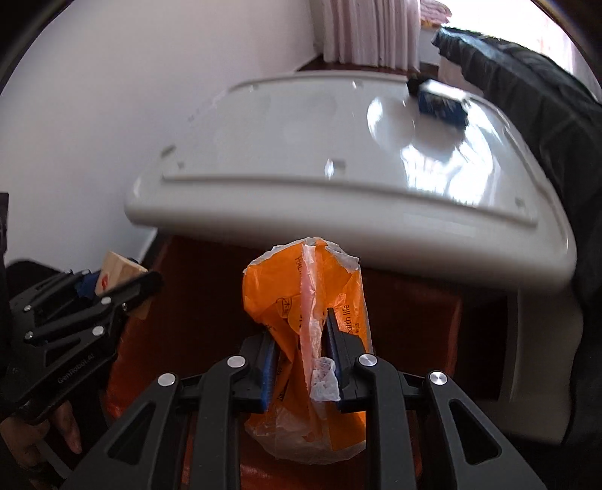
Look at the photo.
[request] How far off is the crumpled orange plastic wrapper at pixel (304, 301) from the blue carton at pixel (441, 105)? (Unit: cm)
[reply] 34.9 centimetres
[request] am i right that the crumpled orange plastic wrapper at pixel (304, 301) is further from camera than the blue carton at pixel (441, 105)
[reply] nope
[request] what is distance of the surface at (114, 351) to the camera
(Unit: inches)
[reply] 3.5 inches
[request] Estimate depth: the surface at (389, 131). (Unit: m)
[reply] 0.255 metres
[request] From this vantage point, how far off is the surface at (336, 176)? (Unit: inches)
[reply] 8.6 inches
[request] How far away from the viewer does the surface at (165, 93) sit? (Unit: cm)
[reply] 46.3 centimetres
